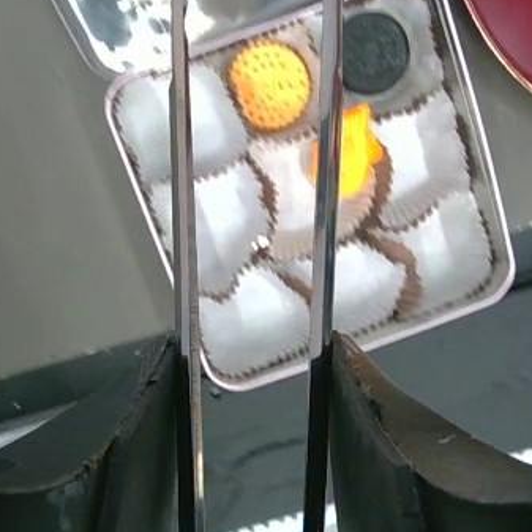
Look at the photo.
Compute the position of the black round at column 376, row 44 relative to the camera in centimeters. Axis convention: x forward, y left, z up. [34.5, -7.1, 12.5]
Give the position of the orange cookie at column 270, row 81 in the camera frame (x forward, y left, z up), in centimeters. [34.9, -1.2, 10.6]
